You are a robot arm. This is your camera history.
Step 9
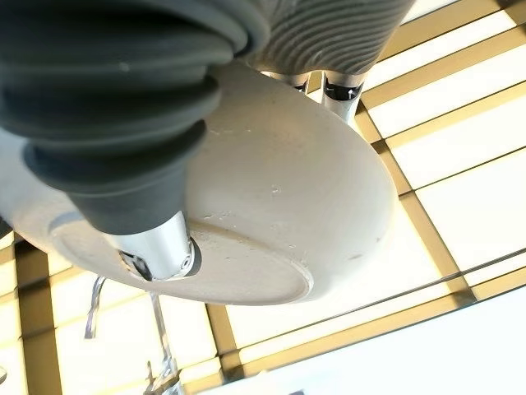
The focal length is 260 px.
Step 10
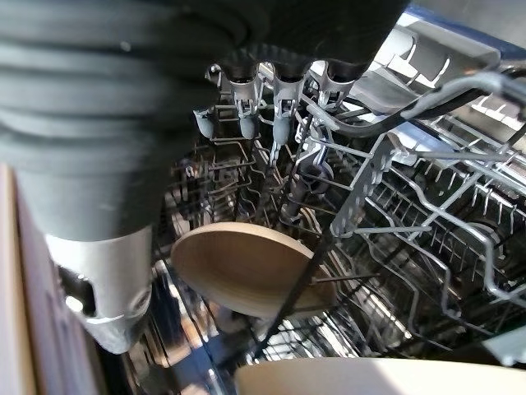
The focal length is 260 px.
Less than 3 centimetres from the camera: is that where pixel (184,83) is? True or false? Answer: False
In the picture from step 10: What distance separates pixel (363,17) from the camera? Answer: 8 centimetres
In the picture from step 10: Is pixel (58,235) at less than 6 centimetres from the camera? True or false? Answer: False
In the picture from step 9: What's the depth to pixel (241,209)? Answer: 10 centimetres
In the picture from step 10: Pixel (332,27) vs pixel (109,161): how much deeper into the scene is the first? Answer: 2 centimetres
